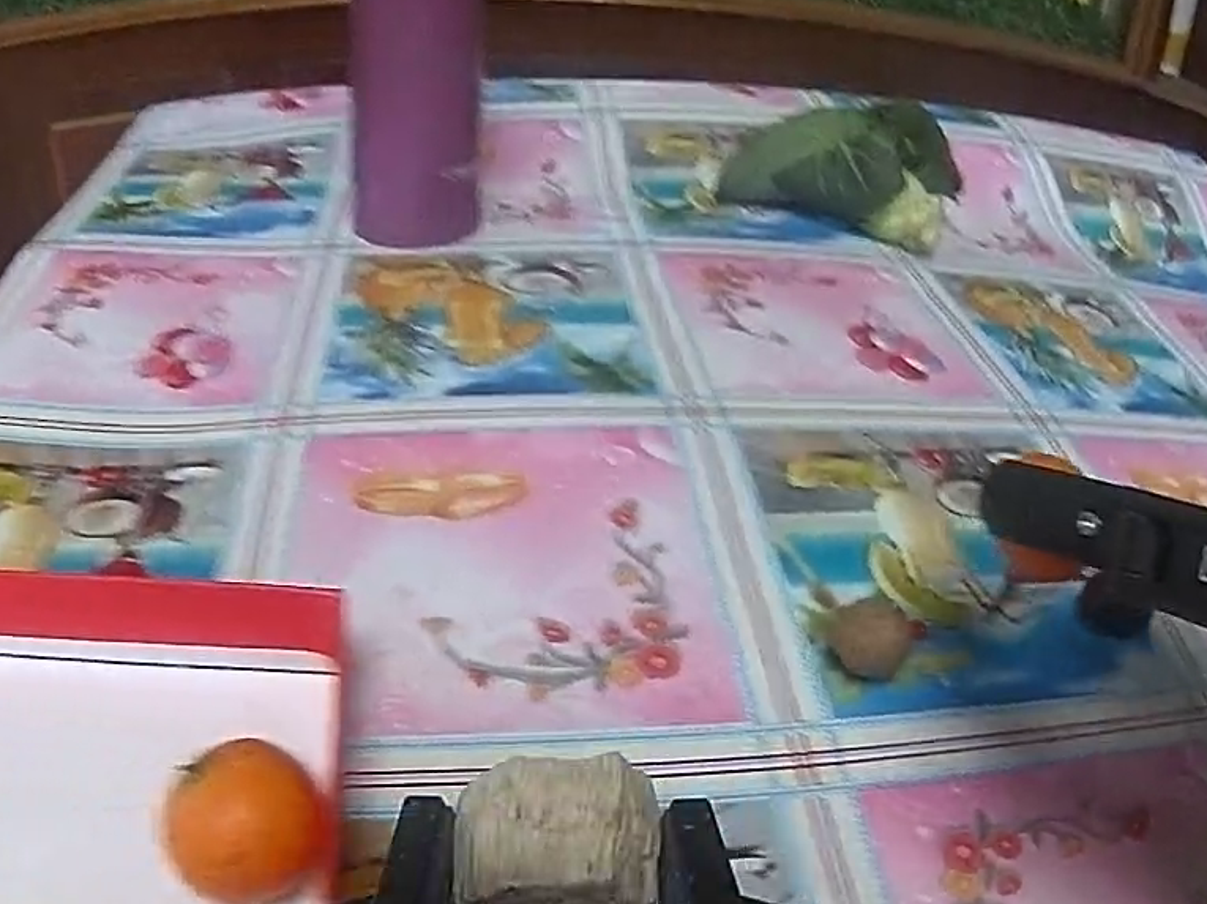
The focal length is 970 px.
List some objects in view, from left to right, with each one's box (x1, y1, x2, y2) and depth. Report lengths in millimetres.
1. green leafy vegetable: [718, 107, 904, 227]; 473 mm
2. brown round nut: [822, 595, 917, 683]; 261 mm

